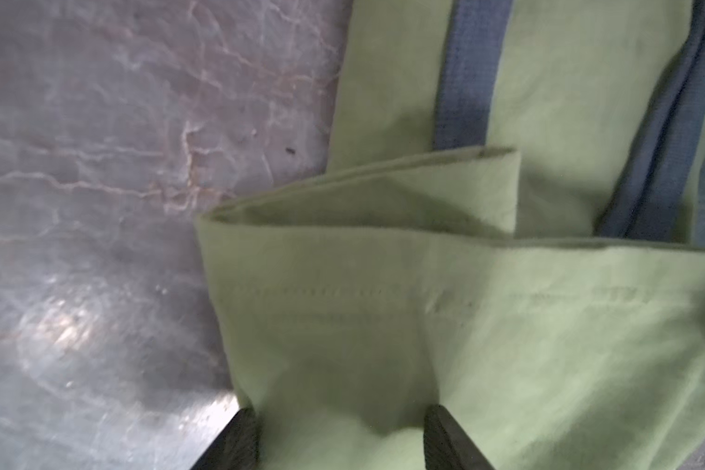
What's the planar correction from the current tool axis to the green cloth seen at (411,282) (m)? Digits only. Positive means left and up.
-0.020, 0.042
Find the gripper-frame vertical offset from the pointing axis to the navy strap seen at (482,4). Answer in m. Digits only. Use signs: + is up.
0.107
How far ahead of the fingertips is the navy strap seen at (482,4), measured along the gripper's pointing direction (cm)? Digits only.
4.2
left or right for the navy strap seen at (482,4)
right
